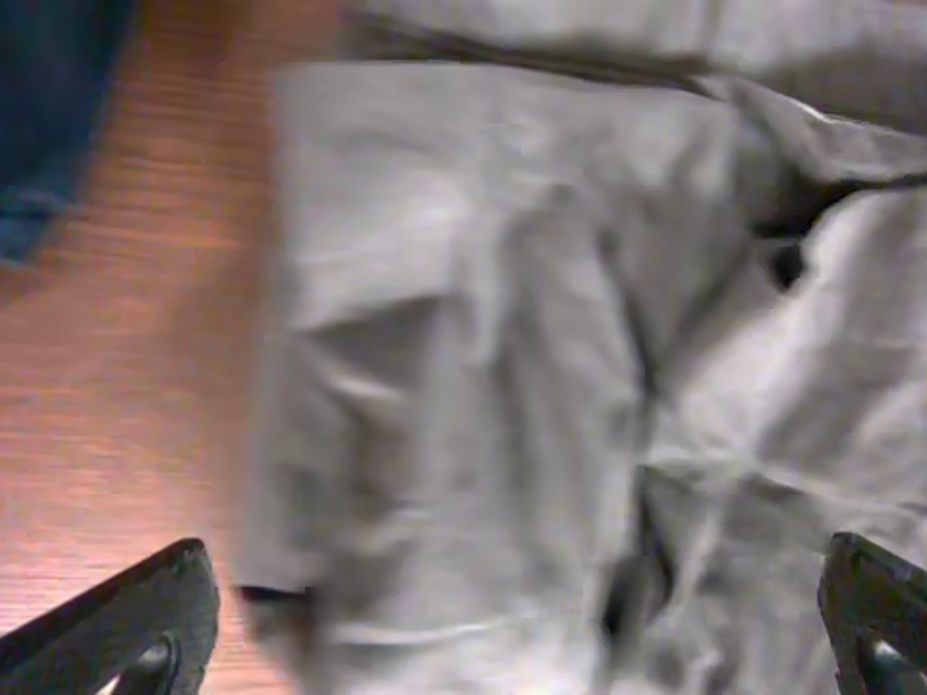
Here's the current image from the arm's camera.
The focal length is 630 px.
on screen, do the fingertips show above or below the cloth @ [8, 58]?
below

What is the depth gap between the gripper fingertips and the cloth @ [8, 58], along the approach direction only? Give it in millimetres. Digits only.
97

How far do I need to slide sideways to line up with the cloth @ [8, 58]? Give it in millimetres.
left by 126

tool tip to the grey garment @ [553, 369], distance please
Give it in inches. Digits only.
3.9

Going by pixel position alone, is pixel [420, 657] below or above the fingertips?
below

